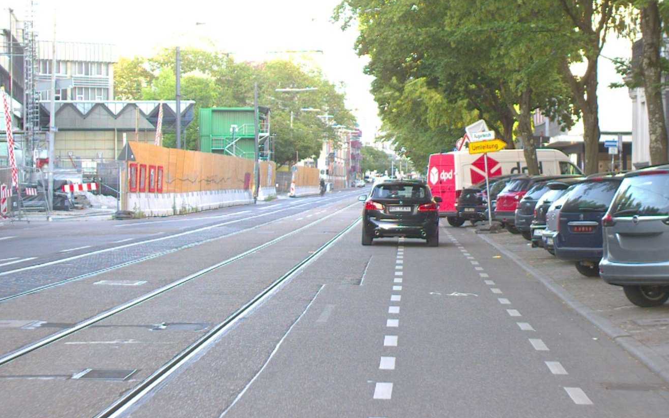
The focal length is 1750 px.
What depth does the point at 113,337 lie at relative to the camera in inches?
622

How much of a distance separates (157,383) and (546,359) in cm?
377

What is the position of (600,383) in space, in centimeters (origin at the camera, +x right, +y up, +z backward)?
(198, -129, -1299)

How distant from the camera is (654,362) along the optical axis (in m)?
14.6

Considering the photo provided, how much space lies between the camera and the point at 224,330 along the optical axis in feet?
54.8

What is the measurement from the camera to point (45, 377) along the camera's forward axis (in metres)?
12.6

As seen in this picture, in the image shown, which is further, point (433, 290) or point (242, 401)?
point (433, 290)

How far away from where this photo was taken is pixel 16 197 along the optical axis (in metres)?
67.0

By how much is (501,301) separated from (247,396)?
9.65 metres

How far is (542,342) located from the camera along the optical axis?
16107 millimetres

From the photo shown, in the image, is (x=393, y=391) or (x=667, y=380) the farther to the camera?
(x=667, y=380)

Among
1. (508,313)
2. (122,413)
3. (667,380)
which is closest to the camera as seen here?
(122,413)

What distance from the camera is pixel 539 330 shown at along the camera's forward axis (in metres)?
17.2

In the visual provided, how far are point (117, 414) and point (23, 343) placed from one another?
427cm

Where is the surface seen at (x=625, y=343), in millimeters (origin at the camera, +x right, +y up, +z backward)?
(2683, -1228, -16152)

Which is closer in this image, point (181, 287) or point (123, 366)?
point (123, 366)

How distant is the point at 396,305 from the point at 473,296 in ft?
6.24

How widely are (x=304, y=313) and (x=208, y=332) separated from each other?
2458mm

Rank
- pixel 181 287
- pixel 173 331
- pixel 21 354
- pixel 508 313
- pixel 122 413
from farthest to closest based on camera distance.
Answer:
1. pixel 181 287
2. pixel 508 313
3. pixel 173 331
4. pixel 21 354
5. pixel 122 413

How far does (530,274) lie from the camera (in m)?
26.7

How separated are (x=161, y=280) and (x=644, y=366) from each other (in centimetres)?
1080

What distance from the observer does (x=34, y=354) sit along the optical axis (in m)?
14.1

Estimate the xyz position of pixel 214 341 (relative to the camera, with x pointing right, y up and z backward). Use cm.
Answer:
(-108, -118, -1568)
